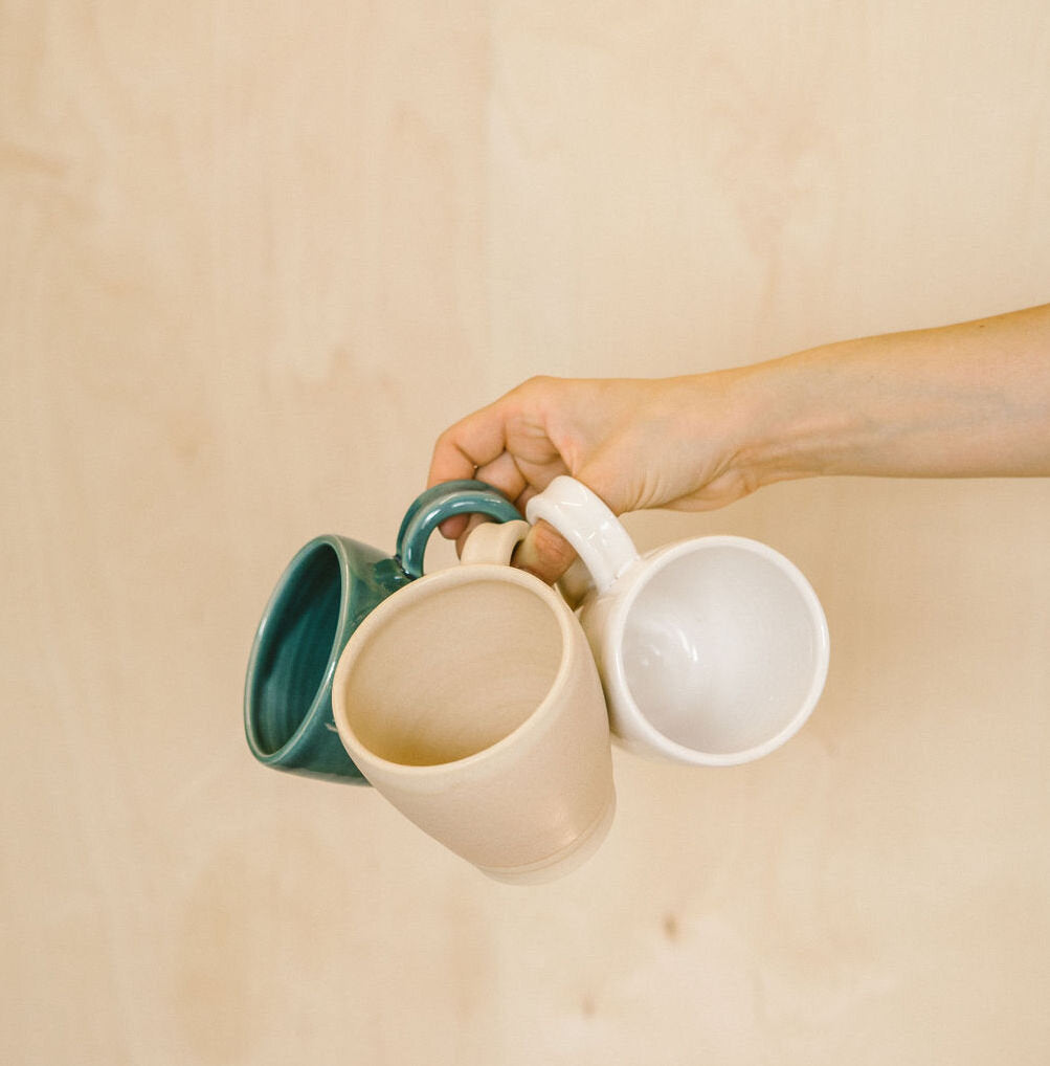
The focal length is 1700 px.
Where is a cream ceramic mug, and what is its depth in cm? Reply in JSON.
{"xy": [482, 713], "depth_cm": 58.5}
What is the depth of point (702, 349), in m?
0.753
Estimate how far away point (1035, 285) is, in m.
0.712
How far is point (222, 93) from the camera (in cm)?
76.3
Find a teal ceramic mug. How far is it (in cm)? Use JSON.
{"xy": [330, 626], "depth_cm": 65.4}
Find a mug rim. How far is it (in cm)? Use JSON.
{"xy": [433, 589], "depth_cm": 55.5}
